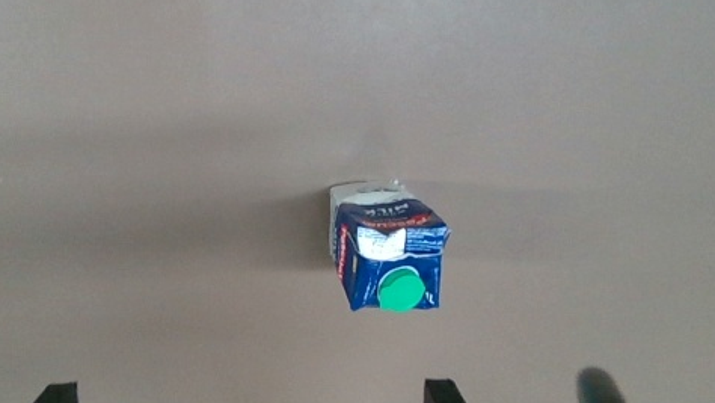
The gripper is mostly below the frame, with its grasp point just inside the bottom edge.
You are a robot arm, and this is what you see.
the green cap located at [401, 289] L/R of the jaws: right
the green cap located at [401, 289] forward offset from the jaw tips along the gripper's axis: 25 centimetres
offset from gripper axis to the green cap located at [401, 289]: right 9 centimetres, then down 5 centimetres
